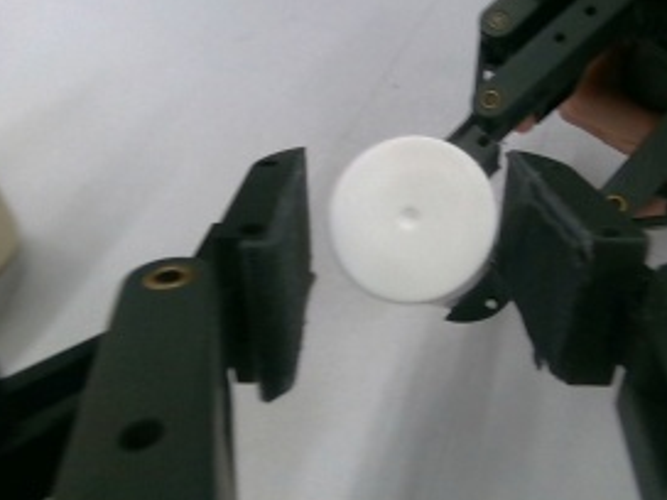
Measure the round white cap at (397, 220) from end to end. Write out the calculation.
True size ≈ 3.0 cm
Endpoints: (329, 220), (496, 220)
Apparent size = 496 - 329 = 167 px
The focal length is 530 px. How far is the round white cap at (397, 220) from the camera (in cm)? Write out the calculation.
Distance = focal length * true size / apparent size = 530 * 3.0 / 167 = 9.5 cm
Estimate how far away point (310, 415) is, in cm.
18.3
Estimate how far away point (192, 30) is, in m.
0.304
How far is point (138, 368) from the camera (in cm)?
6.2
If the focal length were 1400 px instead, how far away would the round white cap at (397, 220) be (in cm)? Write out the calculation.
Distance = focal length * true size / apparent size = 1400 * 3.0 / 167 = 25.1 cm
